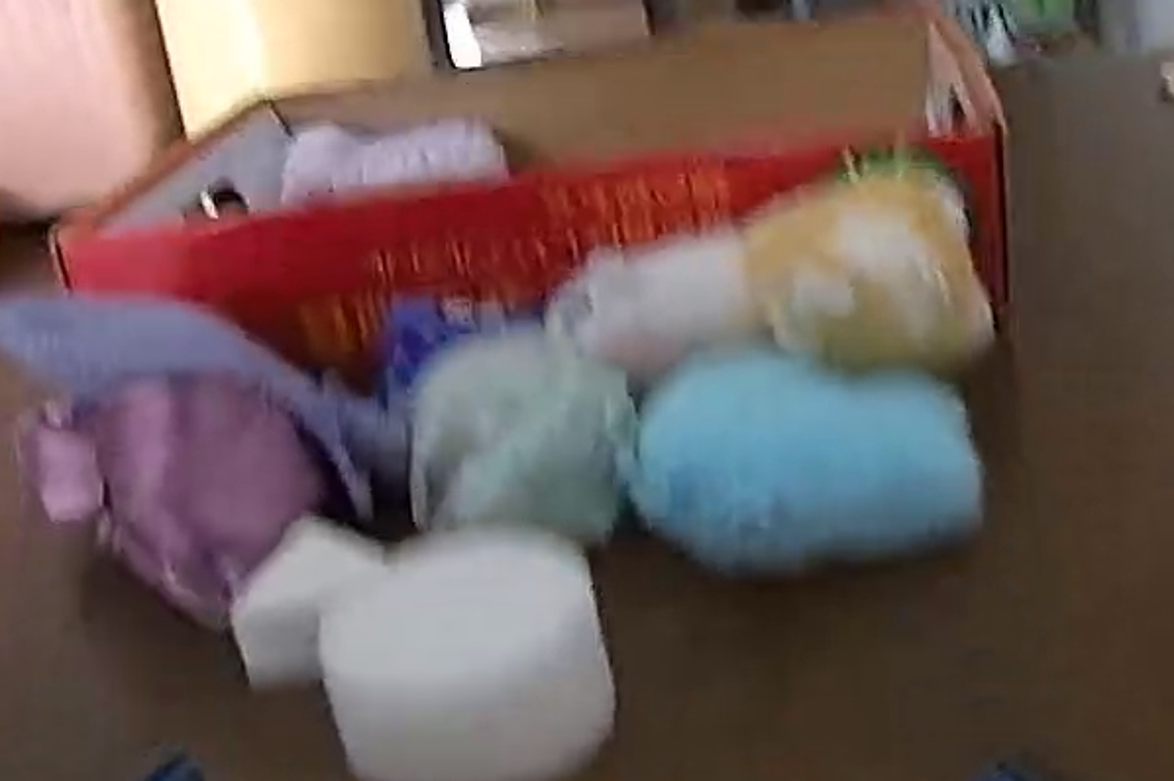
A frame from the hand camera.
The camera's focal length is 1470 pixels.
To wedge a folded napkin into the gap between the purple pouch seen at (x=185, y=489) and the white round sponge seen at (x=470, y=666), which side of the white round sponge seen at (x=470, y=666) should it go against, from the camera's view: left or right?
1: right
2: left
2: left
Knock the white round sponge seen at (x=470, y=666) into the purple pouch seen at (x=185, y=489): which way does the purple pouch seen at (x=185, y=489) go on camera, left or right?
1: left
2: right
1: left
